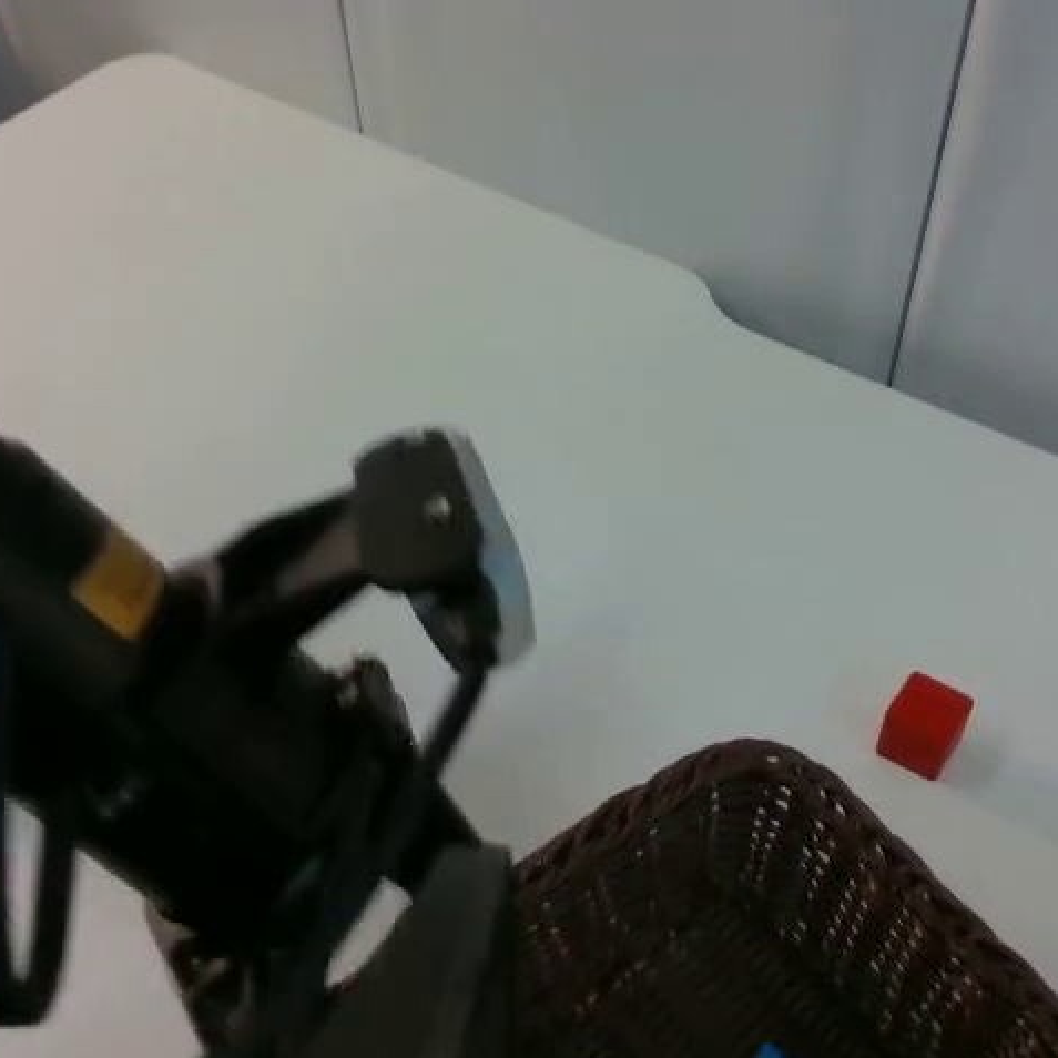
The small red block measures 31 millimeters across.
The estimated depth of the small red block from the camera is 571 millimeters.
